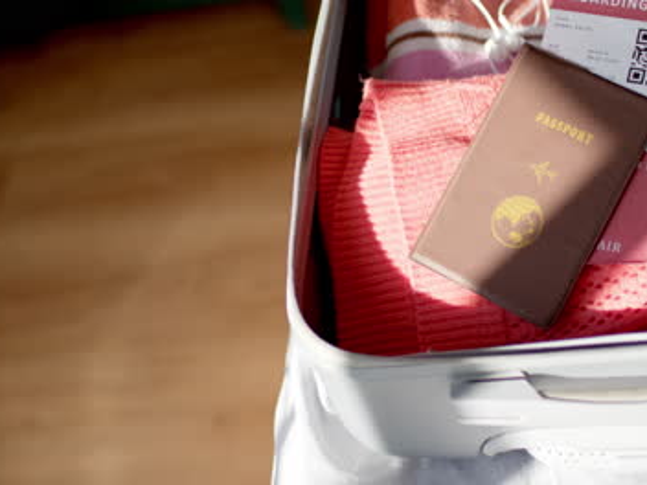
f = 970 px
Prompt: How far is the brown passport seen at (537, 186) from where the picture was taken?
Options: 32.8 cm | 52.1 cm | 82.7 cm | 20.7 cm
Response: 52.1 cm

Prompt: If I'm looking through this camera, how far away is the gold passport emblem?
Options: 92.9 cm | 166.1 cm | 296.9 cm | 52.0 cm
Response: 52.0 cm

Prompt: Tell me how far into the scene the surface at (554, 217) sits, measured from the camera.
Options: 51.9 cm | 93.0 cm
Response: 51.9 cm

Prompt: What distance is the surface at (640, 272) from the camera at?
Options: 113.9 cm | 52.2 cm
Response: 52.2 cm

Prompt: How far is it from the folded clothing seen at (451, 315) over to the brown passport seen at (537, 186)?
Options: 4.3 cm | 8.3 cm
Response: 8.3 cm

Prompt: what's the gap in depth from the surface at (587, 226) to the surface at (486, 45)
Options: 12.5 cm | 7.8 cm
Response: 7.8 cm

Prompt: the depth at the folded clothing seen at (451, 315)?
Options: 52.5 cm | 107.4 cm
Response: 52.5 cm

